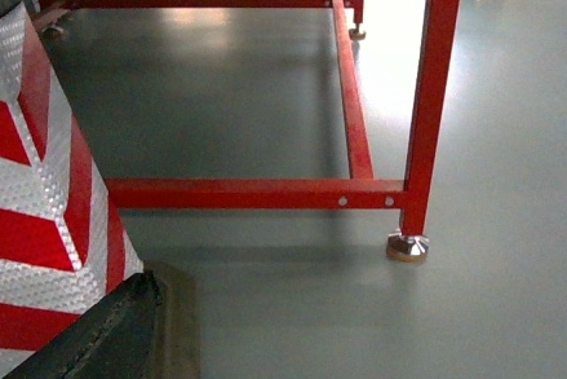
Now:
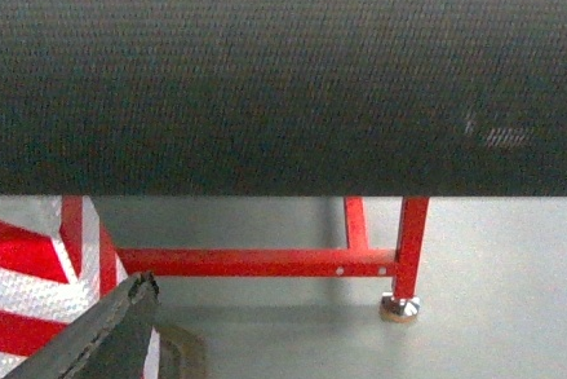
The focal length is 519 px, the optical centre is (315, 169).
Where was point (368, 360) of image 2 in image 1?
[373, 299]
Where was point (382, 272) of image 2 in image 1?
[389, 203]
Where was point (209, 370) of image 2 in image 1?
[199, 306]
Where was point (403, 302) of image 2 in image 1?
[411, 240]
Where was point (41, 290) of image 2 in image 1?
[2, 172]
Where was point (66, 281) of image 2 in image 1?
[31, 162]
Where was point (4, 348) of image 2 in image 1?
out of view
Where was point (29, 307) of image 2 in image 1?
out of view
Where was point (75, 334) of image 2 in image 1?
on the gripper
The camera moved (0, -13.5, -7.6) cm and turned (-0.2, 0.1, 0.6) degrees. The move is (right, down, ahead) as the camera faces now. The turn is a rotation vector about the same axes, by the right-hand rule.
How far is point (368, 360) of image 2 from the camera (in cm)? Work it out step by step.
Same point in image 1: (373, 299)
Lens distortion: small
With the camera's turn undone = (373, 299) rotated by (0.2, -0.1, -0.6) degrees = (373, 296)
Shift in y = 296 - 360 = -64 px
Pixels from centre = 296 - 169 = 127 px
Depth = (focal length * move down - pixels from centre * move ahead) / shift = (519 * (-13.5) - 127 * (-7.6)) / (-64) = (-7006.5 - (-965.2)) / (-64) = -6041.3 / (-64) = 94.4 cm
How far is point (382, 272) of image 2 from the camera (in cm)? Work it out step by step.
Same point in image 1: (389, 203)
Lens distortion: small
With the camera's turn undone = (389, 203) rotated by (0.2, -0.1, -0.6) degrees = (388, 200)
Shift in y = 200 - 272 = -72 px
Pixels from centre = 200 - 169 = 31 px
Depth = (focal length * move down - pixels from centre * move ahead) / shift = (519 * (-13.5) - 31 * (-7.6)) / (-72) = (-7006.5 - (-235.6)) / (-72) = -6770.9 / (-72) = 94.0 cm
